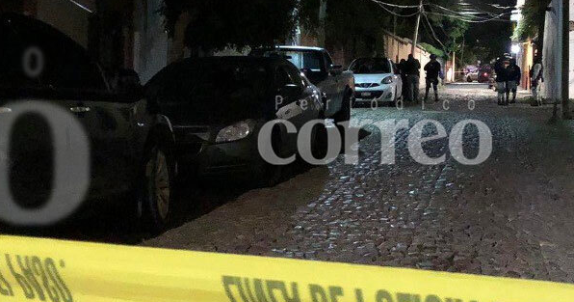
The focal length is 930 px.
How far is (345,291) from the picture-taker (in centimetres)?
278

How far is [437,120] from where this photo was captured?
22229 mm

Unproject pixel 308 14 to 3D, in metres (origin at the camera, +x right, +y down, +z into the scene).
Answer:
(0.54, -3.38, 23.04)

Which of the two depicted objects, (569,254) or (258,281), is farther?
(569,254)

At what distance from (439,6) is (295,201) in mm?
48485

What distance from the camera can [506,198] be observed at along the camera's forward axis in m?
9.90

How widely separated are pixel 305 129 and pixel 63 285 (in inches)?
362

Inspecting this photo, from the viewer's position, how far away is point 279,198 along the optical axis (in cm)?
1007

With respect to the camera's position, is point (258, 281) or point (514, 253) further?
point (514, 253)

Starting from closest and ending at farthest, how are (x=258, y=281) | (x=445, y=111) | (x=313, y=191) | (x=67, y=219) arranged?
(x=258, y=281), (x=67, y=219), (x=313, y=191), (x=445, y=111)

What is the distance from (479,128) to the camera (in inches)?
765

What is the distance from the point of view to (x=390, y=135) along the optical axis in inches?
693

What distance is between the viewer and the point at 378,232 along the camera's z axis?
26.2 ft

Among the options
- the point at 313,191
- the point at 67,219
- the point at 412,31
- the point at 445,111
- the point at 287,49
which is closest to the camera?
the point at 67,219

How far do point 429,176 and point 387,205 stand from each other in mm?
2379

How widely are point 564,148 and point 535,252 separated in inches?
343

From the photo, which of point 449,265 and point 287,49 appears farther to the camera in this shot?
point 287,49

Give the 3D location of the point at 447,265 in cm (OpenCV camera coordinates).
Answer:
(116, 83, 667)

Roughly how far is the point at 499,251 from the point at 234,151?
377 centimetres

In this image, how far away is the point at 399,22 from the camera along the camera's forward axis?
58940mm

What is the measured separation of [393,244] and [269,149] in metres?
3.42

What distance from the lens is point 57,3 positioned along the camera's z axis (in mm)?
17122

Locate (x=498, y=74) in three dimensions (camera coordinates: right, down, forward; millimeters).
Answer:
(6978, -2512, 30085)
